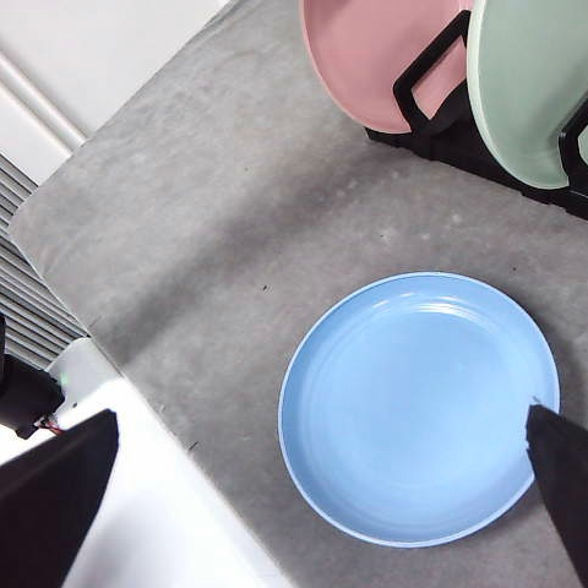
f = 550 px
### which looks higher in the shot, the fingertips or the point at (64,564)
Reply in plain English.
The fingertips are higher in the shot.

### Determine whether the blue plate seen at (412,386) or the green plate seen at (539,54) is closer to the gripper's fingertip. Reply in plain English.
Between the blue plate seen at (412,386) and the green plate seen at (539,54), my fingertips are closest to the blue plate.

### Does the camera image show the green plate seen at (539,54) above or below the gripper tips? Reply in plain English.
In the camera image, the green plate seen at (539,54) is above the gripper tips.

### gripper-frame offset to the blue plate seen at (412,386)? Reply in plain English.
In the end effector's frame, the offset from the fingertips to the blue plate seen at (412,386) is 6.6 cm to the right, 14.0 cm down and 25.0 cm forward.

